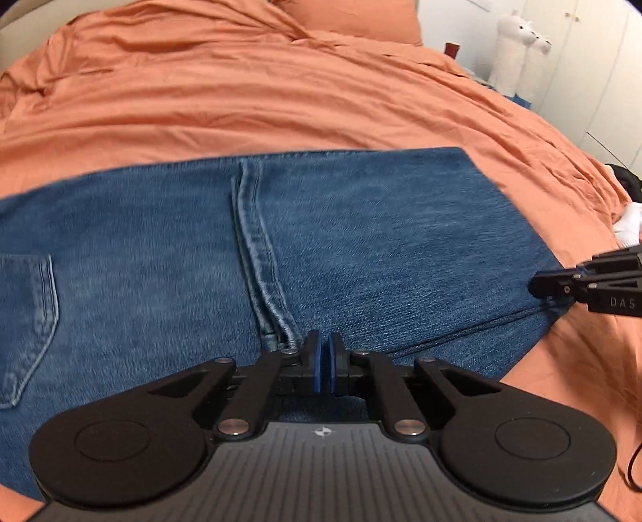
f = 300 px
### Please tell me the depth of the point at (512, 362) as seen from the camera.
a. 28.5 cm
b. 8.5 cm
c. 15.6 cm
c

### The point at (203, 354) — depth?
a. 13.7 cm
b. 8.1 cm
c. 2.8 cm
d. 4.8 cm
a

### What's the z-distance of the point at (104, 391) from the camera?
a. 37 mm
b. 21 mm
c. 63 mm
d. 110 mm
d

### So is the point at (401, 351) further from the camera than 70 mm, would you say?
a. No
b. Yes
b

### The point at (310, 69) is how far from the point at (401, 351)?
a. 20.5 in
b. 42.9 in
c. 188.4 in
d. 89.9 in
a

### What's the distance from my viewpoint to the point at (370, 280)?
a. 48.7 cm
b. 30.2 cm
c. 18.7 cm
c

